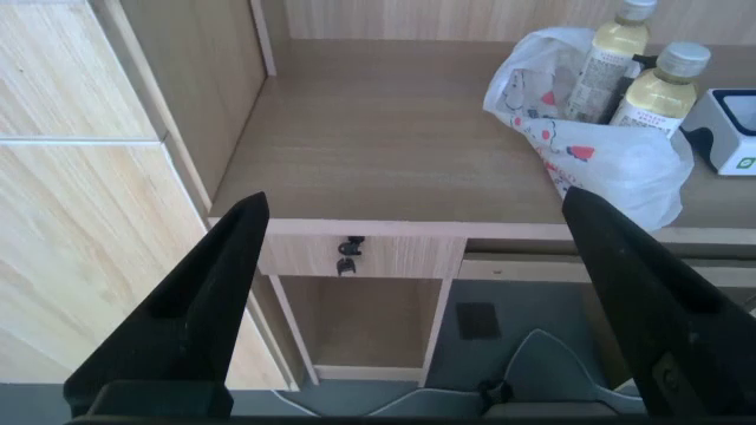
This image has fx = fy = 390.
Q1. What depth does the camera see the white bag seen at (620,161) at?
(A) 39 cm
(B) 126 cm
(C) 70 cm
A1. A

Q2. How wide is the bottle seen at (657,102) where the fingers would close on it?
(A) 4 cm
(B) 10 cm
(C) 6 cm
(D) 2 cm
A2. C

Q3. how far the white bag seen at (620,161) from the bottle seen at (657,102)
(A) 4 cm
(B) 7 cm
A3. B

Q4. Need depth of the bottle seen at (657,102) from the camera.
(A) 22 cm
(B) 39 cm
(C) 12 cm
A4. B

